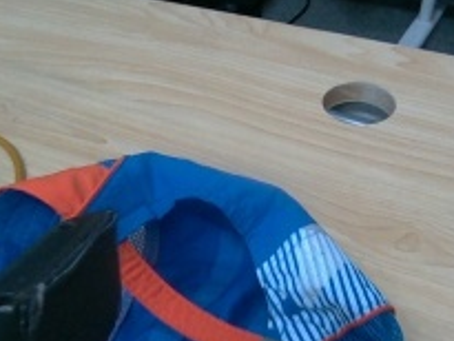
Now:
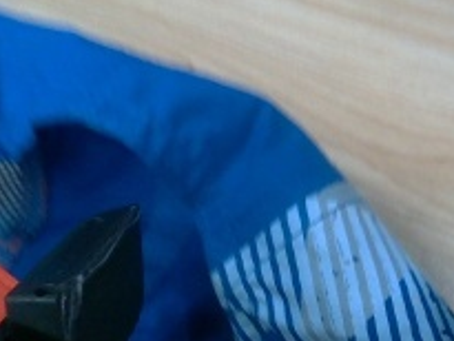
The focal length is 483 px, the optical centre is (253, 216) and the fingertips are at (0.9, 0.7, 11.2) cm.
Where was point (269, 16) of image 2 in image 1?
[280, 152]
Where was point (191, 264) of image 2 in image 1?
[247, 267]
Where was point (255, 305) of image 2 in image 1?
[278, 283]
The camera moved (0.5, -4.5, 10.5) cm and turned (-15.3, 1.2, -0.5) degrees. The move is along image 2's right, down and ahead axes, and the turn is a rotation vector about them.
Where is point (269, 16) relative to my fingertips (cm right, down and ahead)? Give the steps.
Same point in image 1: (280, 152)
Lens distortion: small
Corrected for the turn = (280, 152) rotated by (15.3, -1.2, 0.5) degrees = (273, 13)
Parallax in x = 273 − 269 = 4 px, too small to triangulate
Estimated depth ≈ 17.9 cm
Right of the camera = (x − centre x) × depth ÷ focal length = (269 − 253) × 17.9 ÷ 483 = 0.6 cm
Down from the camera = (y − centre y) × depth ÷ focal length = (16 − 216) × 17.9 ÷ 483 = -7.4 cm
Offset = (right, down, depth) − fingertips = (0.6, -7.4, 17.9) − (0.9, 0.7, 11.2) = (-0.3, -8.1, 6.7) cm
Between the fingers? no
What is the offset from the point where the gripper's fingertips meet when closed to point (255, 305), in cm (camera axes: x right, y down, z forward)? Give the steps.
Same point in image 1: (278, 283)
Lens distortion: small
Corrected for the turn = (278, 283) rotated by (15.3, -1.2, 0.5) degrees = (268, 153)
Parallax in y = 153 − 305 = -152 px
Pixels from centre = 153 − 216 = -63 px
Depth = (focal length × move down − pixels from centre × move ahead) ÷ parallax = (483 × (-4.5) − (-63) × 10.5) ÷ (-152) = (-2173.5 − (-661.5)) ÷ (-152) = -1512 ÷ (-152) = 9.9 cm
Right of the camera = (x − centre x) × depth ÷ focal length = (255 − 253) × 9.9 ÷ 483 = 0.0 cm
Down from the camera = (y − centre y) × depth ÷ focal length = (305 − 216) × 9.9 ÷ 483 = 1.8 cm
Offset = (right, down, depth) − fingertips = (0.0, 1.8, 9.9) − (0.9, 0.7, 11.2) = (-0.9, 1.1, -1.3) cm
Between the fingers? yes
